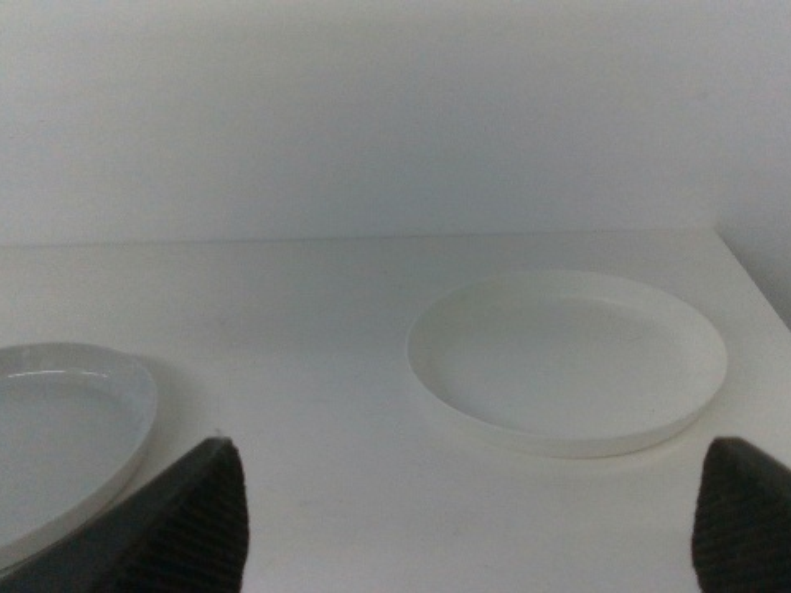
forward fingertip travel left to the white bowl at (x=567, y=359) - 32.0 centimeters
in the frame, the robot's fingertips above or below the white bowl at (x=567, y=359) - Below
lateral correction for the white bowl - Right 7.6 centimeters
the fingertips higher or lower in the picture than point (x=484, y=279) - Lower
